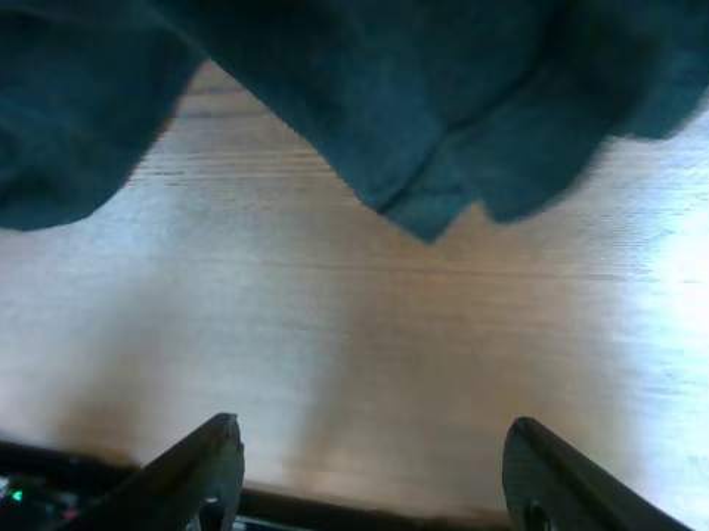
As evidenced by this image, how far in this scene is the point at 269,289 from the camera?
0.748 feet

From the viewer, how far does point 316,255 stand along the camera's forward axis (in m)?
0.205

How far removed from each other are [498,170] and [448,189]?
0.061 feet

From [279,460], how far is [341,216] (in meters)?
0.230

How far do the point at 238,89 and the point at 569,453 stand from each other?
0.147 meters

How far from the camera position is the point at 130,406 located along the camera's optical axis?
35.1 cm

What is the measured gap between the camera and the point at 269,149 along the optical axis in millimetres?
177

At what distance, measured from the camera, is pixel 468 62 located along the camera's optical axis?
13.8cm

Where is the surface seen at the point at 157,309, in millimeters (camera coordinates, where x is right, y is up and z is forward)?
(-106, -23, 262)

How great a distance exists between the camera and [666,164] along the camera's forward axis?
0.464 feet

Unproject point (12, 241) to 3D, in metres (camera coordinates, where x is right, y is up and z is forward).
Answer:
(-0.180, 0.013, 0.257)

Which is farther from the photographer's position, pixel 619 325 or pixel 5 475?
pixel 5 475

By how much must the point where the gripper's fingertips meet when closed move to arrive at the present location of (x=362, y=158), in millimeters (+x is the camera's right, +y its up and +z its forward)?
(0, 72, 71)

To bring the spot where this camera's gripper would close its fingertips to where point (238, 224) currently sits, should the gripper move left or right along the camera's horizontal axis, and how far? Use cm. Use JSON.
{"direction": "left", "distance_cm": 5.3}

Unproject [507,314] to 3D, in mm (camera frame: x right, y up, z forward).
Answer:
(64, -21, 198)

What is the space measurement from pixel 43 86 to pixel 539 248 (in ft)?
0.628

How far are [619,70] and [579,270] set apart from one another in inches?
2.93

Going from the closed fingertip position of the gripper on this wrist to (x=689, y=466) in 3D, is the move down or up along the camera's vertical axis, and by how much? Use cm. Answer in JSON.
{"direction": "down", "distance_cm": 6.6}

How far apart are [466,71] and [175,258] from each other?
0.159 meters

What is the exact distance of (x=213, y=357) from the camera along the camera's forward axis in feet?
0.915

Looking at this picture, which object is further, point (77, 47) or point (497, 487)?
point (497, 487)

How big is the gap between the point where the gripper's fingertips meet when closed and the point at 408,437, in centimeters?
19.9

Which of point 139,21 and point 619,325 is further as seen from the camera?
point 619,325

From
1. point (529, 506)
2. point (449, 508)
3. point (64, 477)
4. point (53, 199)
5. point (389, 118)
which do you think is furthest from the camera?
point (64, 477)

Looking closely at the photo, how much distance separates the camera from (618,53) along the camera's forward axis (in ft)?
0.405

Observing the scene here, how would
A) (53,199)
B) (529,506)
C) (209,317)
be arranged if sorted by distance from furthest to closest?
1. (209,317)
2. (53,199)
3. (529,506)

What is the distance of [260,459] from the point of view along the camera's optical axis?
35.2 centimetres
